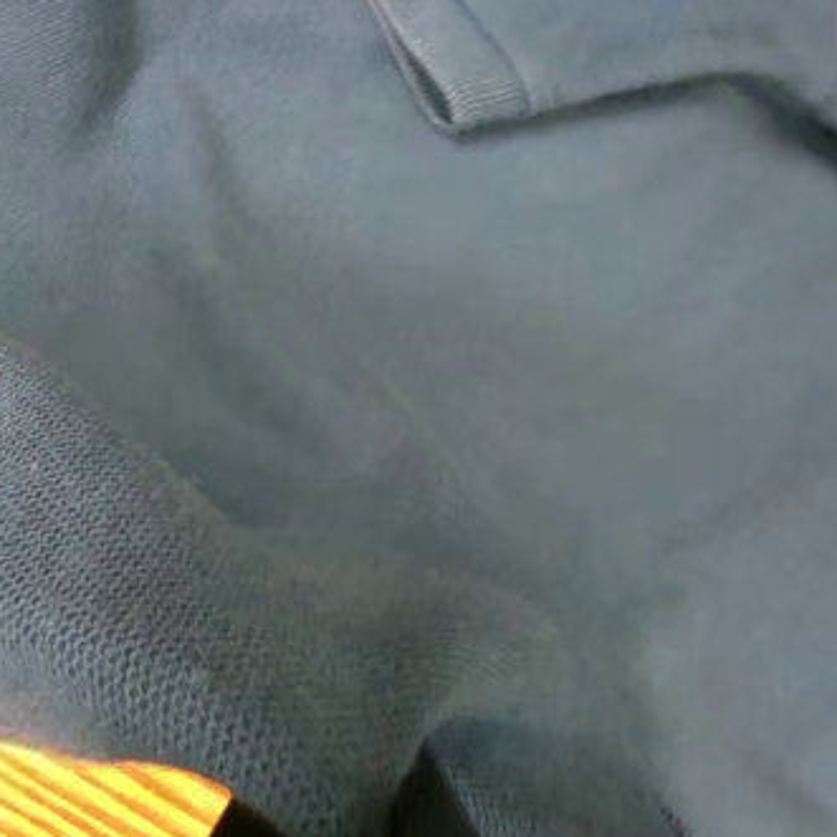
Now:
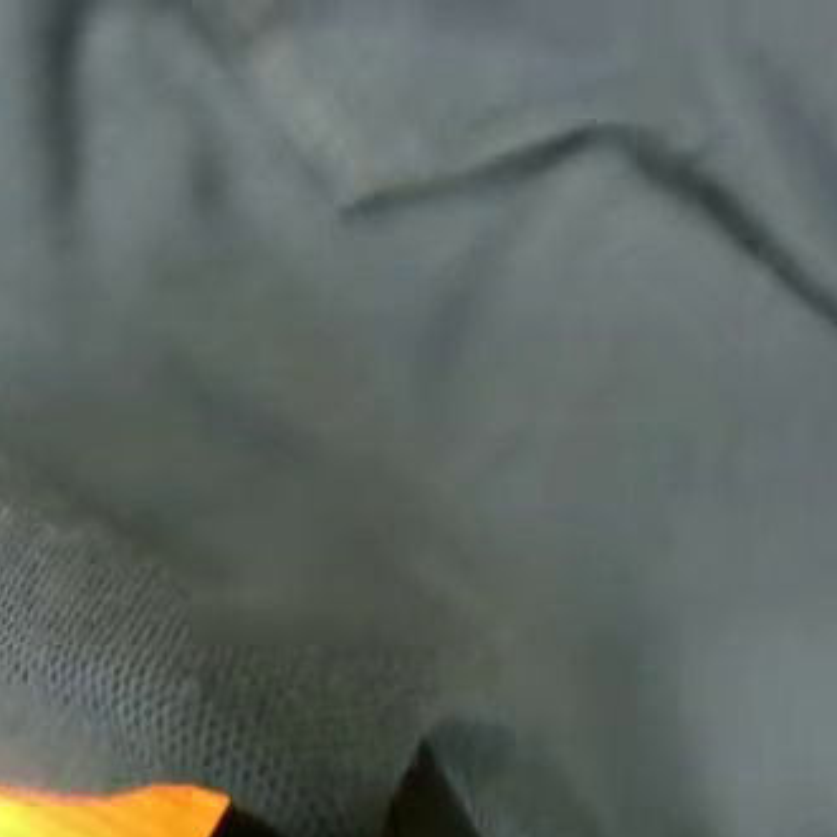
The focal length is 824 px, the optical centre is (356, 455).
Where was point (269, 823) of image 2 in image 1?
on the gripper
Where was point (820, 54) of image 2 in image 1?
out of view
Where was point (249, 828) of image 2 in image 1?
on the gripper
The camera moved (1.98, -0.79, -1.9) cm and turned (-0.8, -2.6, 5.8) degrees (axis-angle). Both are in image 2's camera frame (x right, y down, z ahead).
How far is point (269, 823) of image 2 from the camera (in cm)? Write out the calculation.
In image 1: it moves with the camera, so can't triangulate
Depth ~ 6.6 cm
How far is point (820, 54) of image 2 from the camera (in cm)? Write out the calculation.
In image 1: out of view, so can't triangulate
Depth ~ 25.0 cm
